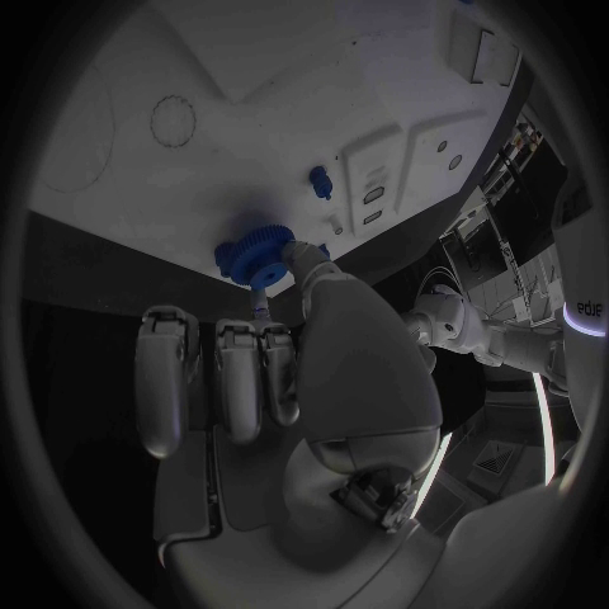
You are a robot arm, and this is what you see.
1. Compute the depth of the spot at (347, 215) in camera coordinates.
18.0 centimetres.
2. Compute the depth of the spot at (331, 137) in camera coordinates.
9.5 centimetres.
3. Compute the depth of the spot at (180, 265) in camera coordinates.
13.9 centimetres.
